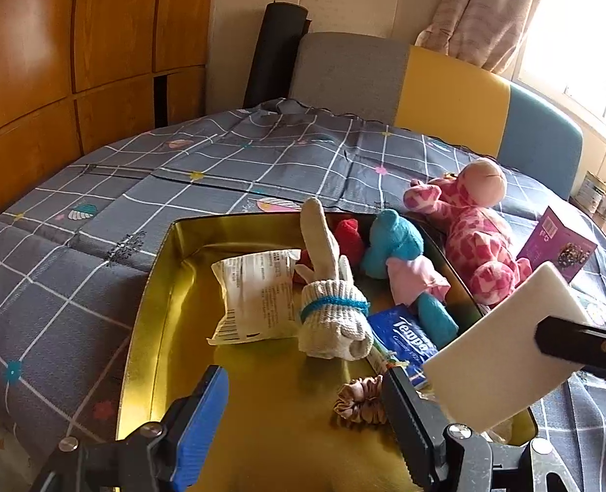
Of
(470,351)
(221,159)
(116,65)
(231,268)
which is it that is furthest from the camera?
(116,65)

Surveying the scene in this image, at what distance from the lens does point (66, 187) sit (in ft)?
1.531

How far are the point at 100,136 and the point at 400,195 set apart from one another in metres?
0.890

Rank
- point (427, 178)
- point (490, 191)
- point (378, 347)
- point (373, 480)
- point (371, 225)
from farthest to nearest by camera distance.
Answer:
point (427, 178), point (490, 191), point (371, 225), point (378, 347), point (373, 480)

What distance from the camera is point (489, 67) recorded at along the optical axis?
32.62 inches

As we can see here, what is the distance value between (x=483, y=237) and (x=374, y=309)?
142 mm

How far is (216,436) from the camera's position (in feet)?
0.563

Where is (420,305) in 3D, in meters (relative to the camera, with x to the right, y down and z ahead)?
(0.102, 0.050, 0.244)

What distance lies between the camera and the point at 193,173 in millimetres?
500

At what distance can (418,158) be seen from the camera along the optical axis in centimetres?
67.4

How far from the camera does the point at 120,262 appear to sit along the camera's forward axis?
12.12 inches

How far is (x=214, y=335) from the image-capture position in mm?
227

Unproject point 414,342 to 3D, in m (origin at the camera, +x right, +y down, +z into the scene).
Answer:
(0.090, 0.075, 0.219)

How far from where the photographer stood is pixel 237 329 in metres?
0.224

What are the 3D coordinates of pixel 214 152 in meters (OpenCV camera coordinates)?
(-0.184, -0.201, 0.592)

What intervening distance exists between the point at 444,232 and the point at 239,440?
14.08 inches

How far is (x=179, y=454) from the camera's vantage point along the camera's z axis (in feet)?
0.194

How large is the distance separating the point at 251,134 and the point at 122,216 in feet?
1.418

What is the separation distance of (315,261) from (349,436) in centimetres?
13.6

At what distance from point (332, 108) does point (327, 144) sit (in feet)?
1.309

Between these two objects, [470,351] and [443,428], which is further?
[470,351]

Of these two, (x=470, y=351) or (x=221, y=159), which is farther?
(x=221, y=159)
